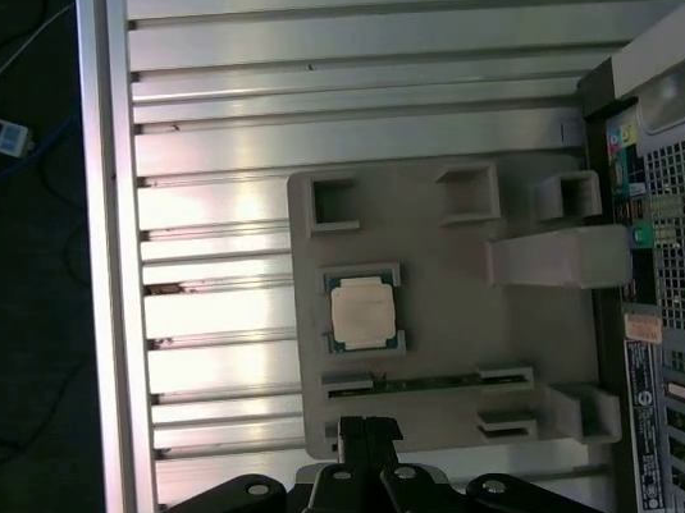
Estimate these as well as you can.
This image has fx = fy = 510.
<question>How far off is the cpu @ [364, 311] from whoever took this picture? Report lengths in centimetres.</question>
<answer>35.2 cm</answer>
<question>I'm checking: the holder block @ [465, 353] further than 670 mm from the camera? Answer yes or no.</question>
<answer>no</answer>
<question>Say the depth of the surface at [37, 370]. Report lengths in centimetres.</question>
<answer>116.1 cm</answer>
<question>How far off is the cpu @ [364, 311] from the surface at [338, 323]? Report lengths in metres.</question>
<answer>0.019 m</answer>
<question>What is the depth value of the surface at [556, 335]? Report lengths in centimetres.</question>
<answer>37.3 cm</answer>
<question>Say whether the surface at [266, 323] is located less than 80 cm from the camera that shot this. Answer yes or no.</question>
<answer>yes</answer>
